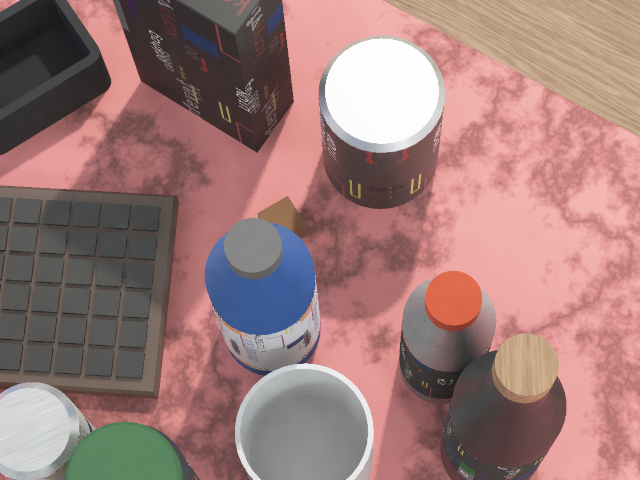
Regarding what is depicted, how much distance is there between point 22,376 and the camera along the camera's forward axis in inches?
37.68

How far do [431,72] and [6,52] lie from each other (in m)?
0.30

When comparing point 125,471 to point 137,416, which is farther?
point 137,416

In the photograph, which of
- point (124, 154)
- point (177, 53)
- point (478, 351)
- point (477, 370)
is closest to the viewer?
point (477, 370)

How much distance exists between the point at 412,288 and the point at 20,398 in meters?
0.27

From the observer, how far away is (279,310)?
0.84 m

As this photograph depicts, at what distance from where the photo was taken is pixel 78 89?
1002 millimetres

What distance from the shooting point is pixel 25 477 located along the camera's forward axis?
0.82 metres

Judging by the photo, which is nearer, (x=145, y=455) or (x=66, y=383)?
(x=145, y=455)

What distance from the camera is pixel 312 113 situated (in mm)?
1019

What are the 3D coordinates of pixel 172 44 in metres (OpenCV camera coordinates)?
(-0.087, -0.116, 0.920)

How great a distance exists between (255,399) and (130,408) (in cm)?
10.5

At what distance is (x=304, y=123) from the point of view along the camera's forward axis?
1.02 meters

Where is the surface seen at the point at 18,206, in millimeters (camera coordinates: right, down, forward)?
(-191, -21, 988)

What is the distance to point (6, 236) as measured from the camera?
0.98m

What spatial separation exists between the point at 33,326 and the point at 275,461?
0.563 feet

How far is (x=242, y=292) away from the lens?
832mm

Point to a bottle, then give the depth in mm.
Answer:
(264, 295), 832 mm
